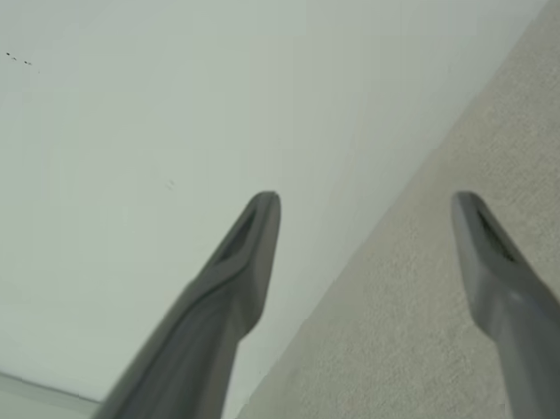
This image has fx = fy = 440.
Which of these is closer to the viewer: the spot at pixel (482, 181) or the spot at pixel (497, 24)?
the spot at pixel (482, 181)
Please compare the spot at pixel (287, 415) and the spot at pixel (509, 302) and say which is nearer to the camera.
the spot at pixel (509, 302)
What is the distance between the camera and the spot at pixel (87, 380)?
0.961 m
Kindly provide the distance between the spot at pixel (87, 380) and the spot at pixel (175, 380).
1.008 m
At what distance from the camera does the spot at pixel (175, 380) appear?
0.073 m
